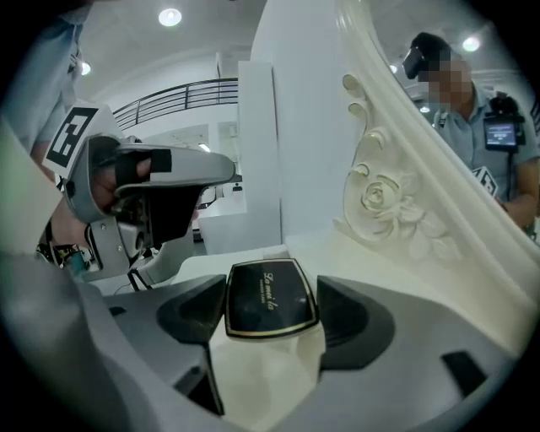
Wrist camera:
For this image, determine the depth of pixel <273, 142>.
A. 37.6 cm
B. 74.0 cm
B.
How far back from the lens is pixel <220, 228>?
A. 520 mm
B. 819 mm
B.
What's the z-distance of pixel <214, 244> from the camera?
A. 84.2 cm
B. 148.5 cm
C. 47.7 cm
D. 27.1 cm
A.
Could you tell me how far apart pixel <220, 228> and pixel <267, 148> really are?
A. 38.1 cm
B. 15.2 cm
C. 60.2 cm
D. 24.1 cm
C.
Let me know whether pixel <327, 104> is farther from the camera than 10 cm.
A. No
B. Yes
B.
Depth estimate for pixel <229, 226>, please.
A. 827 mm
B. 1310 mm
A.
